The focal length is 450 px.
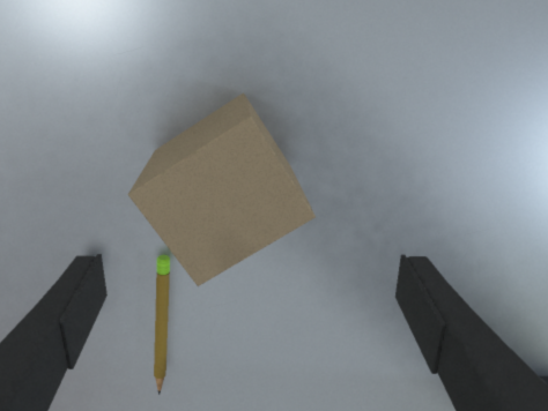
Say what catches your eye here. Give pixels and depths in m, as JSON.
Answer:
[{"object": "box", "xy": [220, 192], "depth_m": 0.224}, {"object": "pen", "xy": [161, 319], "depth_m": 0.342}]

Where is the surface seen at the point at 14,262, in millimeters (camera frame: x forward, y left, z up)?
(324, 193, -43)

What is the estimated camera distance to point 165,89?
0.291 meters

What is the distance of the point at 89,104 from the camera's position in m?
0.289

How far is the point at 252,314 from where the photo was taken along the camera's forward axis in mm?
360

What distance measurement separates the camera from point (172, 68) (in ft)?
0.939

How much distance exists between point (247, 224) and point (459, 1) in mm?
202

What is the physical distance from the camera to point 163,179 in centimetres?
21.8

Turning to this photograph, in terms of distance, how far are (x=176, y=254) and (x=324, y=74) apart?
0.155 m

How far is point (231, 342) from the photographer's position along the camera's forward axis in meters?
0.367

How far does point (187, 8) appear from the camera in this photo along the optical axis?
10.78 inches

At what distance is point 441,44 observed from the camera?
0.299 m

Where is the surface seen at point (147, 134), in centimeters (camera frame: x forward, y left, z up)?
(30.0, 8.7, 4.9)
